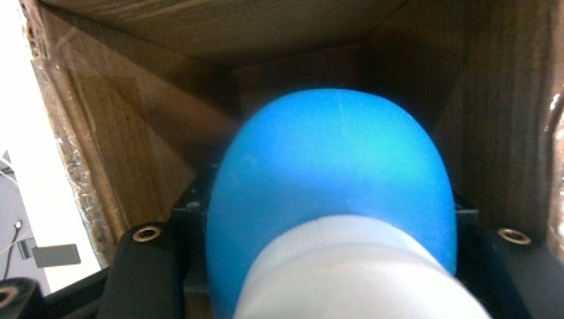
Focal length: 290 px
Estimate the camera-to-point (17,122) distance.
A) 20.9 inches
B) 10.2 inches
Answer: B)
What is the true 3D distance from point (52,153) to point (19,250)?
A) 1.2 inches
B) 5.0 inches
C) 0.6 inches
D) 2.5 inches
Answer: B)
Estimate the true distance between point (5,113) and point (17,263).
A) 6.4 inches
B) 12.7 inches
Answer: A)
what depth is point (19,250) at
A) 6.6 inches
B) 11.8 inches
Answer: B)
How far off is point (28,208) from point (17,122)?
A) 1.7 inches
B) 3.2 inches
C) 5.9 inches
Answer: B)
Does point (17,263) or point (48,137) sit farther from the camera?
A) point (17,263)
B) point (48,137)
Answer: A)
